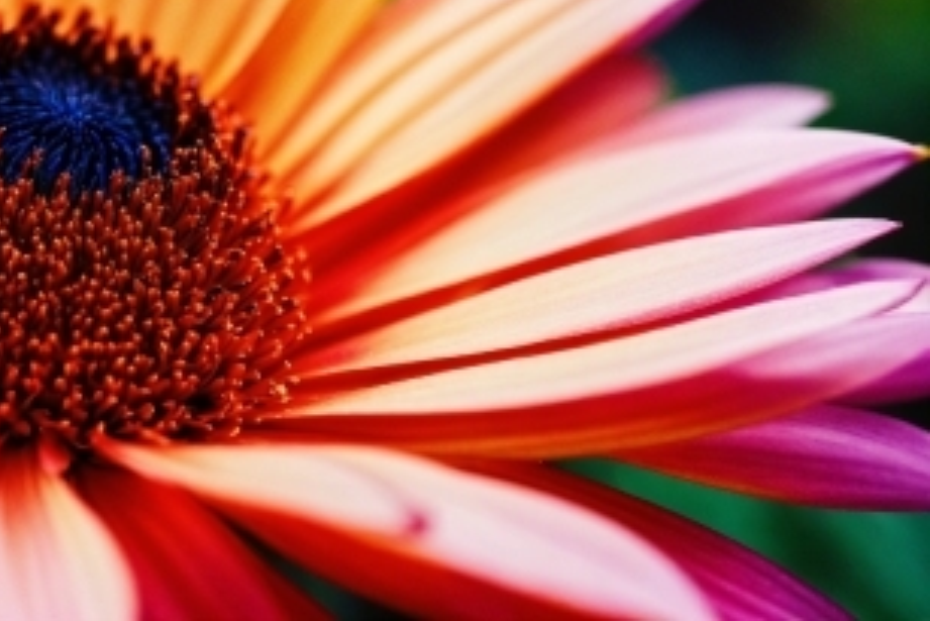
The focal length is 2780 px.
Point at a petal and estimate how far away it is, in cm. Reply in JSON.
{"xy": [622, 355], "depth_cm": 11.8}
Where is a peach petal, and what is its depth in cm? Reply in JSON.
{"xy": [601, 292], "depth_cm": 12.6}
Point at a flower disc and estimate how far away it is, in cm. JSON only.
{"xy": [46, 231], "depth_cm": 13.4}
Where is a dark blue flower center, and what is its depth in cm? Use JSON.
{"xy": [65, 116], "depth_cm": 14.0}
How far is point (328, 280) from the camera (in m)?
0.147
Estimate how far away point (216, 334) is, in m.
0.136
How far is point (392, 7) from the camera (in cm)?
15.2
